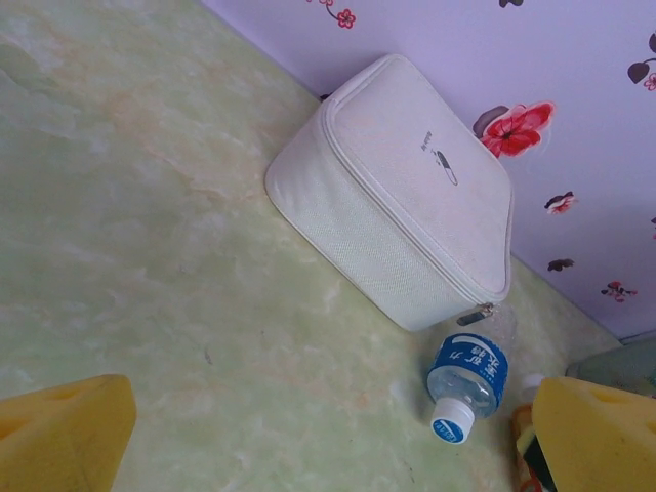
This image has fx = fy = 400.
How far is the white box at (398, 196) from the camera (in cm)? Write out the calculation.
True size ≈ 21.3 cm
Edge pixels: (320, 108), (491, 302)
Size in pixels = √((491 − 320)² + (302 − 108)²) = 259 px
Distance from the camera = focal length × true size ÷ size in pixels = 400 × 21.3 ÷ 259 = 32.9 cm
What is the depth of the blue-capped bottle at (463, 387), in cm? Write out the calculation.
True size ≈ 11.1 cm
Edge pixels: (450, 441), (484, 308)
Size in pixels = √((484 − 450)² + (441 − 308)²) = 137 px
Distance from the camera = focal length × true size ÷ size in pixels = 400 × 11.1 ÷ 137 = 32.4 cm
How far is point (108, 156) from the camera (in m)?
0.278
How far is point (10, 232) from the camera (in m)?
0.220
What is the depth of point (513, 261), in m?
0.634
